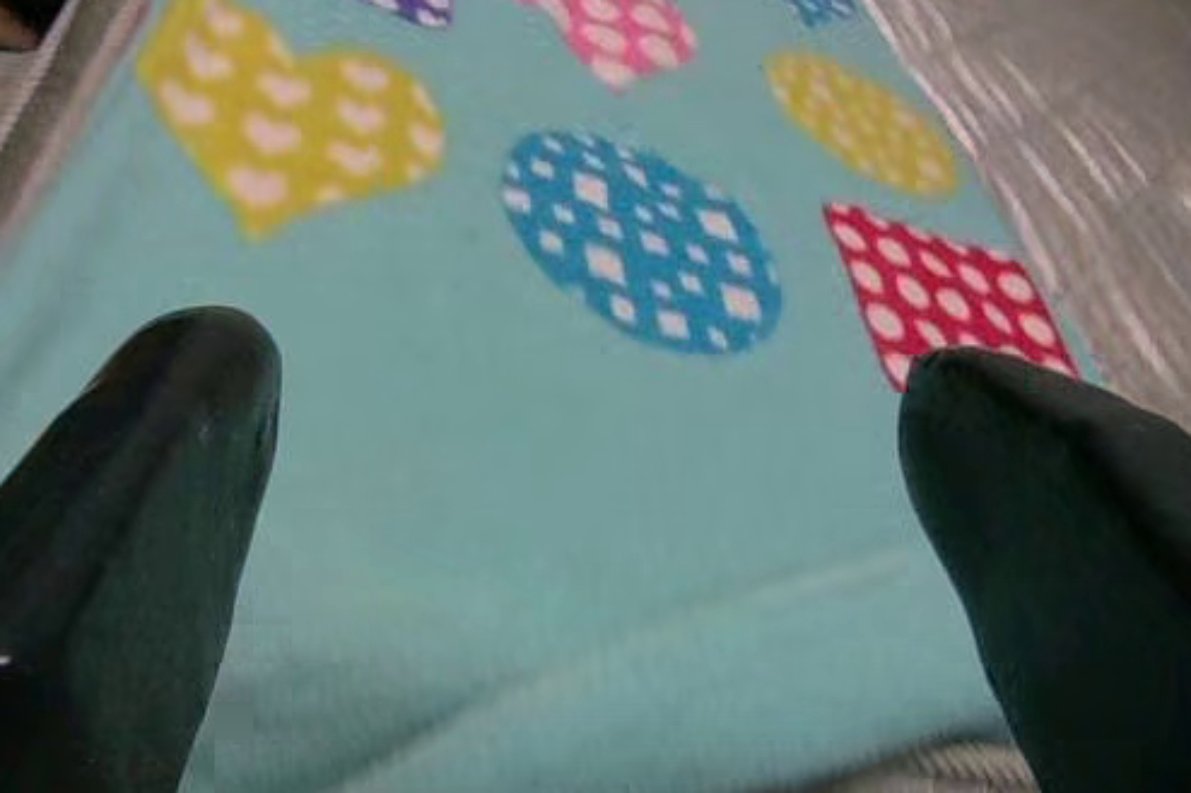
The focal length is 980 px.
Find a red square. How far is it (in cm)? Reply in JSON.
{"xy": [934, 292], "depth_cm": 48.1}
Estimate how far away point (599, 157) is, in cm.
43.8
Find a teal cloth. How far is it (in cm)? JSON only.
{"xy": [584, 579], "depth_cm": 27.1}
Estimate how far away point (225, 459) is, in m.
0.08
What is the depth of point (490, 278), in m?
0.34
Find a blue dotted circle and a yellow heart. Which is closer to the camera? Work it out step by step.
Blue dotted circle: pixel (664, 256), depth ≈ 40.3 cm
Yellow heart: pixel (295, 136), depth ≈ 35.1 cm
Depths: 35.1 < 40.3
Closer to the camera: yellow heart
